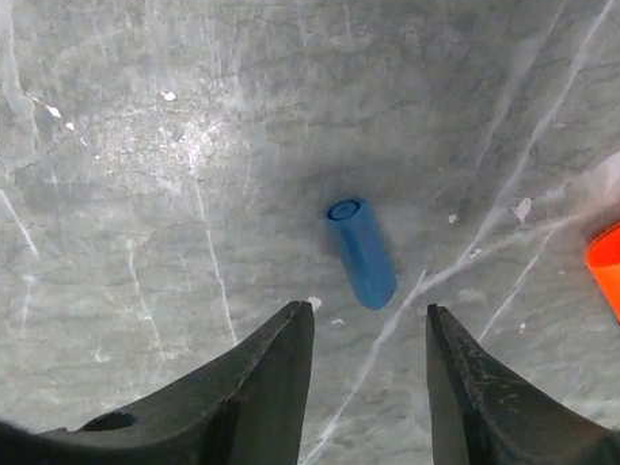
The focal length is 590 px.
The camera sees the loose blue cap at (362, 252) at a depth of 16 cm.
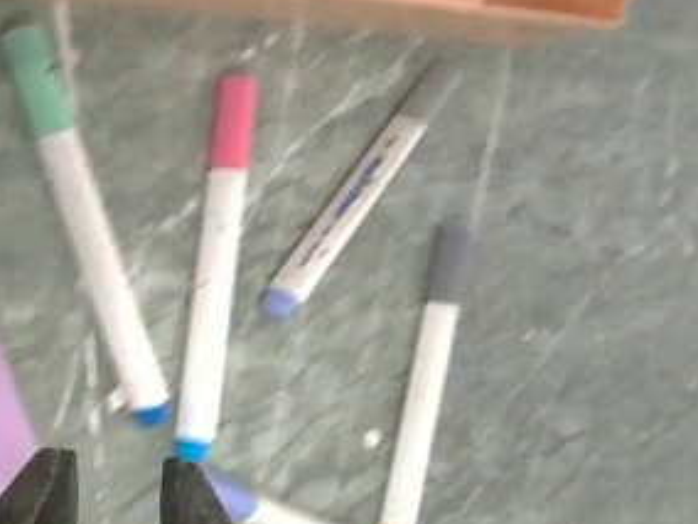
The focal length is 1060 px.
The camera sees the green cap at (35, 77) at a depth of 29 cm.
